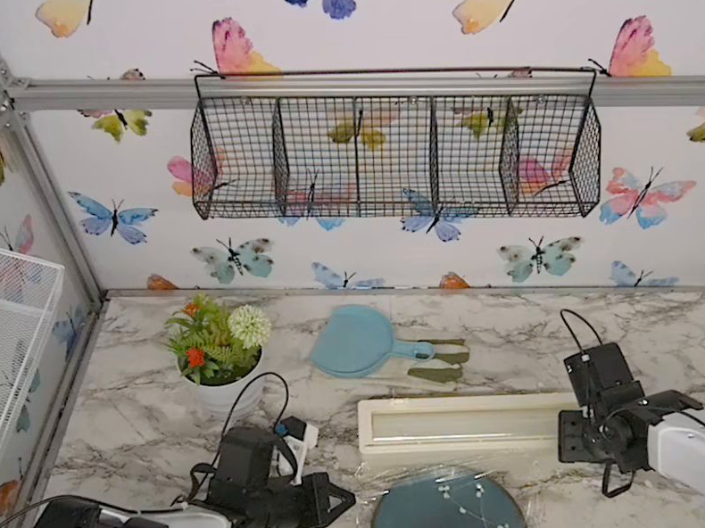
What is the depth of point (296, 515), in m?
0.829
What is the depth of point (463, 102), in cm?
94.7
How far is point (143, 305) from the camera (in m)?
1.215
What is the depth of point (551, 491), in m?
0.980
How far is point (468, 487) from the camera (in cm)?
95.6
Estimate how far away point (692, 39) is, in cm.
91.7
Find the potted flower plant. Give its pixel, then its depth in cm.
(219, 352), 90.4 cm
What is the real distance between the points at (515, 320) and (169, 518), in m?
0.767
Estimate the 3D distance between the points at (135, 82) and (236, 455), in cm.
57.1
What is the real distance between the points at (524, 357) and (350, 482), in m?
0.376
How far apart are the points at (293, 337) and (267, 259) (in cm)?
16.2
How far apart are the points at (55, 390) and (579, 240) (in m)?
0.946
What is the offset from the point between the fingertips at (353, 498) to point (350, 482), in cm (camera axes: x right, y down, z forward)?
-0.8, -1.0, 6.6
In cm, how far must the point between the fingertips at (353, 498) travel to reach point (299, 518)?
11.2
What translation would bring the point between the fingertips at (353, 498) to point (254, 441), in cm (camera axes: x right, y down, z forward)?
-10.7, -9.8, -15.5
